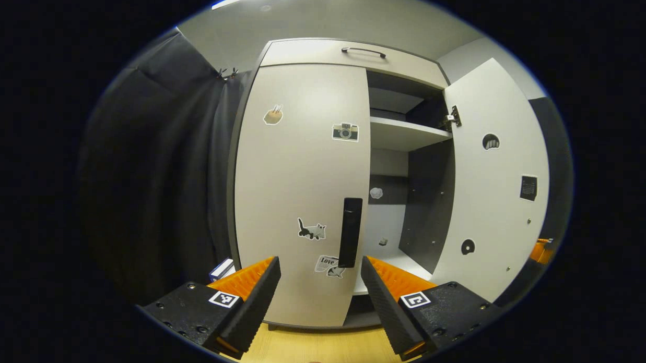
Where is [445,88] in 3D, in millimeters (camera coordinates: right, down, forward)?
(343, -299, 300)

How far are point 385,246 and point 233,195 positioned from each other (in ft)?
1.95

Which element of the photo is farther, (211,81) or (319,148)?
(211,81)

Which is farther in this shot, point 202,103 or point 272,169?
point 202,103

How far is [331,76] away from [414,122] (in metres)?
0.39

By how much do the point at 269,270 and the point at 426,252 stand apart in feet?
1.60

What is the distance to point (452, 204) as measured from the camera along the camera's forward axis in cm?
32.4

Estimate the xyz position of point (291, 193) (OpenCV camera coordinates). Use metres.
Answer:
(-0.056, 0.024, 0.289)

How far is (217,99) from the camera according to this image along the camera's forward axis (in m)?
0.71

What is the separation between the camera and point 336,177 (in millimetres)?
289

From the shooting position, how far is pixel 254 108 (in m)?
0.29

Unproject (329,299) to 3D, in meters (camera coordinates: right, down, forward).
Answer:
(0.015, 0.305, 0.292)

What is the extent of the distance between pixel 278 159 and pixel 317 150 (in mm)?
72

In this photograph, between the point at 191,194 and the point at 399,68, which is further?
the point at 191,194

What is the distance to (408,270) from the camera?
1.301 ft

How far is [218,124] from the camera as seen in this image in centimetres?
72.3

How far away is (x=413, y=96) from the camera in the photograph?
41.1cm

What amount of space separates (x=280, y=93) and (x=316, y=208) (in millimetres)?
271

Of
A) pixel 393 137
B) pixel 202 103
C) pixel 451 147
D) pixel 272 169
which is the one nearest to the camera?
pixel 272 169

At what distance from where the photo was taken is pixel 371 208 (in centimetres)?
60.4

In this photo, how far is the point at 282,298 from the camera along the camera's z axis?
0.958ft

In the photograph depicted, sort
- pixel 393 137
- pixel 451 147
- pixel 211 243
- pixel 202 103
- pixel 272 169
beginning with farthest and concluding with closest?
1. pixel 211 243
2. pixel 202 103
3. pixel 393 137
4. pixel 451 147
5. pixel 272 169

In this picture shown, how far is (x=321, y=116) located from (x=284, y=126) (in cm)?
7.2
